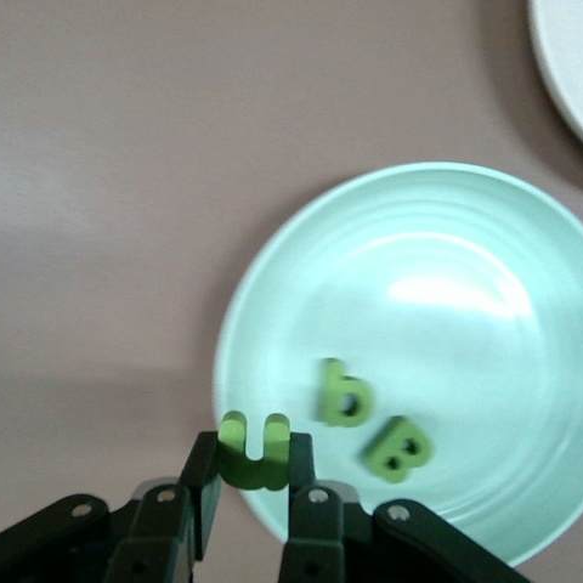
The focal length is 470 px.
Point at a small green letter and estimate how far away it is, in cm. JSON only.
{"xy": [345, 407], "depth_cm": 23.2}
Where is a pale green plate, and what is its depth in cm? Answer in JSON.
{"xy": [458, 292], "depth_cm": 23.5}
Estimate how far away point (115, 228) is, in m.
0.222
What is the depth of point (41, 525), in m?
0.103
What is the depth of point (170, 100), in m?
0.220
